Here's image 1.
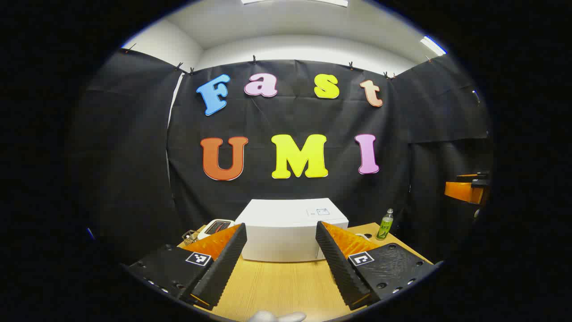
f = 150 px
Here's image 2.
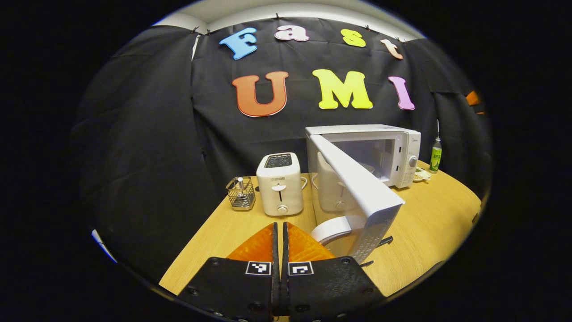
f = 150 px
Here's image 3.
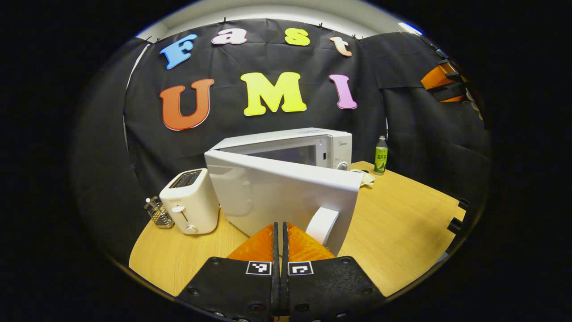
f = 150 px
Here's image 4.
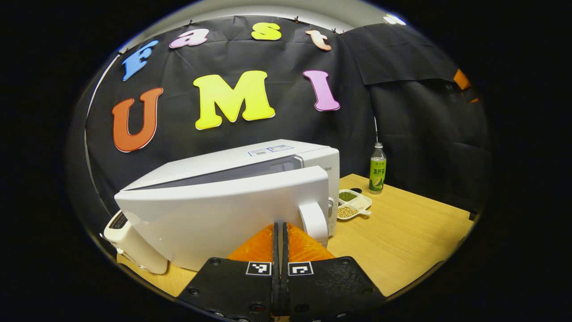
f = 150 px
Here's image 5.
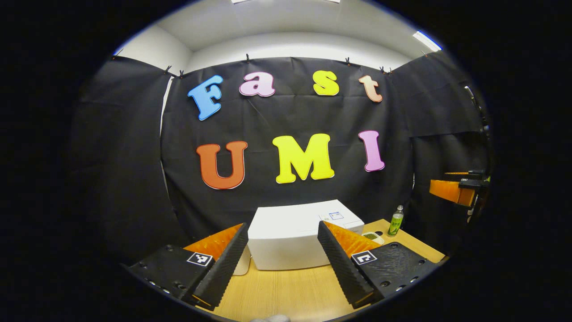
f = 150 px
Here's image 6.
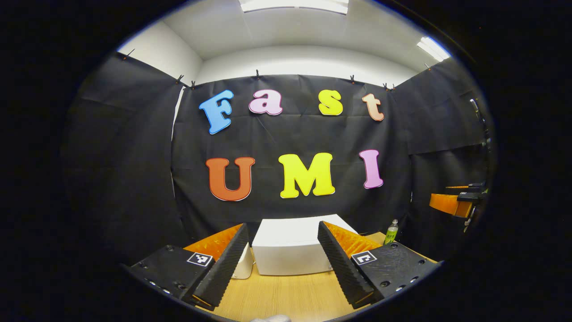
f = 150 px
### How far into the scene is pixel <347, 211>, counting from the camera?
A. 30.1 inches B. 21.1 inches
A.

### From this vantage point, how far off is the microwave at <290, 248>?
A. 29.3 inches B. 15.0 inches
B.

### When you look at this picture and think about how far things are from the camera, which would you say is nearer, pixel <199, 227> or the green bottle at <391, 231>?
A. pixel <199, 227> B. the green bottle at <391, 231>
B.

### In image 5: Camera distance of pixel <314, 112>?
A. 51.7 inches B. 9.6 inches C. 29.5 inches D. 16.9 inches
C.

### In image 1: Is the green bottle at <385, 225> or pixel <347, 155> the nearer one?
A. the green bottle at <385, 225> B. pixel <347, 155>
A.

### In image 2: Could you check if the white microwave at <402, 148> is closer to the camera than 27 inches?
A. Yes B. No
A.

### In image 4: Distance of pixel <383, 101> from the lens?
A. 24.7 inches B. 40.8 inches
A.

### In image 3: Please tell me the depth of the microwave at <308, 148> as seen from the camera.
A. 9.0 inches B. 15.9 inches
B.

